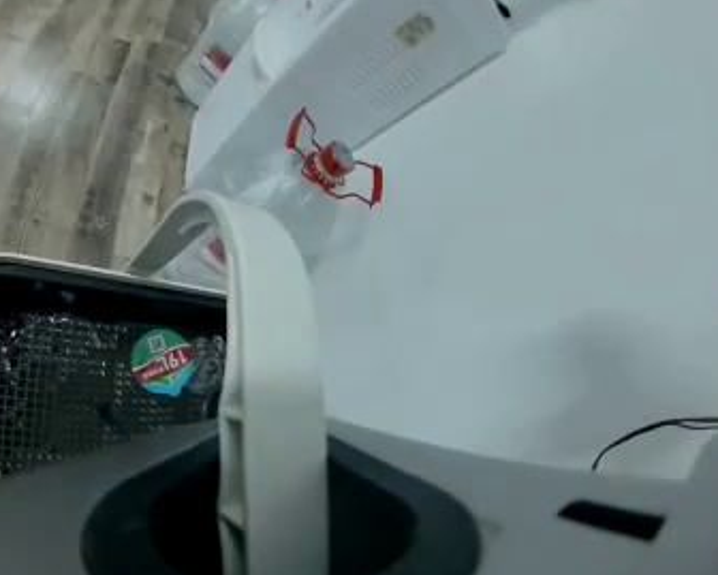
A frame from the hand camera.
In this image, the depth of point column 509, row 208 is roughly 53.3 centimeters.
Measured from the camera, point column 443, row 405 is 56.5 centimeters away.
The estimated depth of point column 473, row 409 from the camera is 53.2 centimeters.
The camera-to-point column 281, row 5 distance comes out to 56.0 centimeters.
